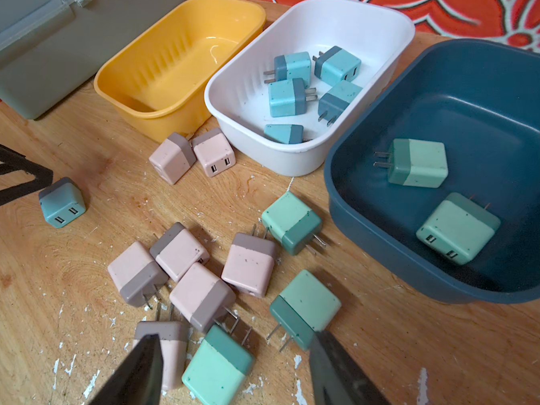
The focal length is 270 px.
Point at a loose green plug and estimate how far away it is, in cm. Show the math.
Pixel: (219, 371)
Opposite edges: (193, 357), (240, 385)
Span in the image = √((240 - 193)² + (385 - 357)²) = 55 px
Physical span ≈ 4.1 cm
Distance = focal length · physical span / span in the image = 270 · 4.1 / 55 = 20.1 cm
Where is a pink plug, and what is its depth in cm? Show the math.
Pixel: (200, 292)
Opposite edges: (180, 279), (221, 315)
Span in the image = √((221 - 180)² + (315 - 279)²) = 55 px
Physical span ≈ 4.7 cm
Distance = focal length · physical span / span in the image = 270 · 4.7 / 55 = 23.1 cm
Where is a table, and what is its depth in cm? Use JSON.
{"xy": [5, 312], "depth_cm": 29.2}
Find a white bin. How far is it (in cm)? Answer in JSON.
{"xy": [275, 162], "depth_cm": 28.7}
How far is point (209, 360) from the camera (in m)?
0.210
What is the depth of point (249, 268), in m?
0.242
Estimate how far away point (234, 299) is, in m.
0.243
